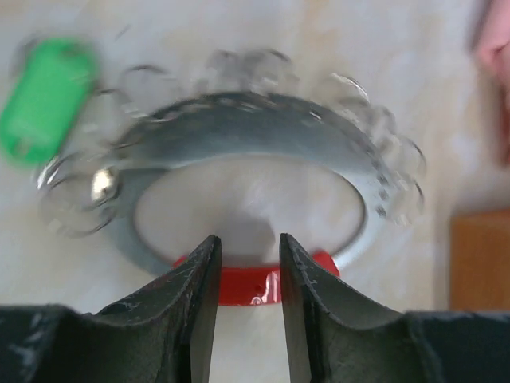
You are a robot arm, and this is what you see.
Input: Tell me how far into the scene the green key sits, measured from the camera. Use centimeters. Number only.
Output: 12.3
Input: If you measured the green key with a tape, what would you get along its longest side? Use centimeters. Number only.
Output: 5.0
